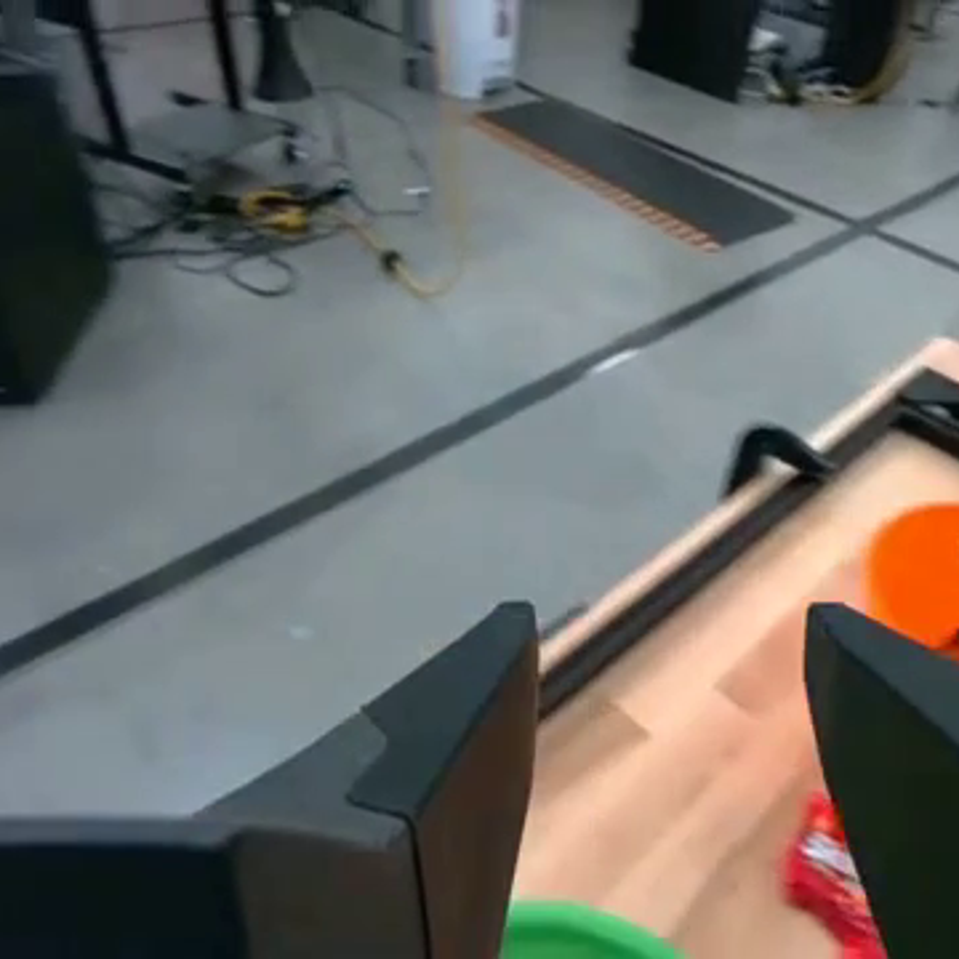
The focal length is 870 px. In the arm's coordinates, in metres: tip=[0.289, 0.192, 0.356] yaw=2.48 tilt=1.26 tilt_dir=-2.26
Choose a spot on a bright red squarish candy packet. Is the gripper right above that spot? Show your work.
Bright red squarish candy packet: at (821, 883)
Spot straight below the gripper: below the image
Gap right in the image ≈ 0.131 m
Gap up in the image ≈ 0.150 m
Image right, in the arm's axes = (cos(yaw), sin(yaw)) = (cos(2.48), sin(2.48)) = (-0.789, 0.614)
Image up, in the arm's axes = (-sin(yaw), cos(yaw)) = (-0.614, -0.789)
Move = gap right × image right + gap up × image up = 0.131 × (-0.789, 0.614) + 0.150 × (-0.614, -0.789) = (-0.195, -0.038) m
New position = tip + move = (0.289, 0.192) + (-0.195, -0.038) = (0.094, 0.154) m
Length of the move = √((-0.195)² + (-0.038)²) = 0.199 m
Lined up (within 0.02 m)? 0.199 ≥ 0.02, so no
